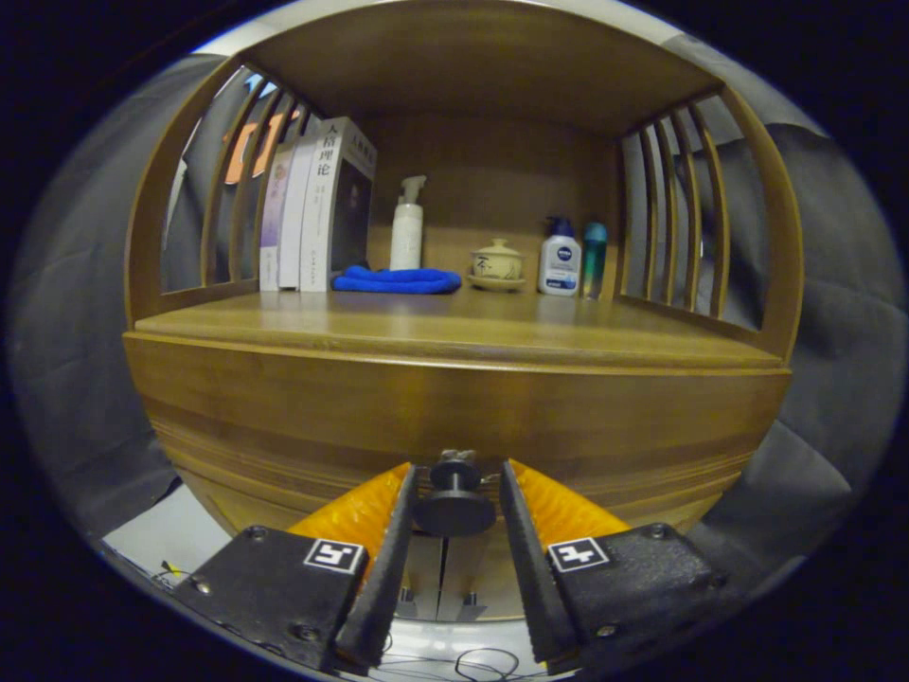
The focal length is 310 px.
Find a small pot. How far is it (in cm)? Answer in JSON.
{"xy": [497, 263], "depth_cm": 39.2}
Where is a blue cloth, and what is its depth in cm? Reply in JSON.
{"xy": [421, 280], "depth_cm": 33.4}
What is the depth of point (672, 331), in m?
0.216
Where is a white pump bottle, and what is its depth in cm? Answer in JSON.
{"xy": [409, 211], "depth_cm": 39.5}
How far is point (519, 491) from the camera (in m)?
0.113
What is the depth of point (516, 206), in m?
0.437
